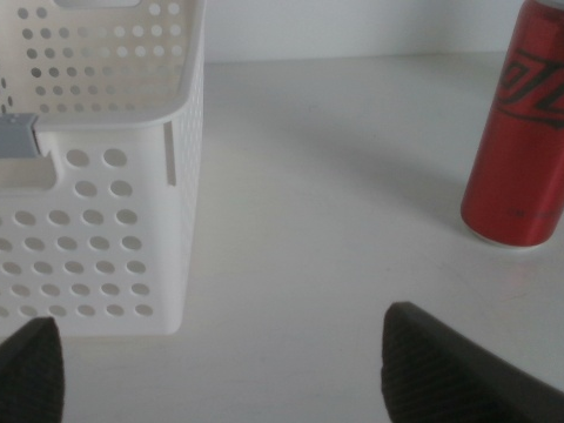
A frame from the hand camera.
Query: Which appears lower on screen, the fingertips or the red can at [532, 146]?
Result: the fingertips
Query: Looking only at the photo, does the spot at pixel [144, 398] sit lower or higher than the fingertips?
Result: lower
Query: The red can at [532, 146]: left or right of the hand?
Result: right
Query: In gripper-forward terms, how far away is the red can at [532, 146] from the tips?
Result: 0.181 m
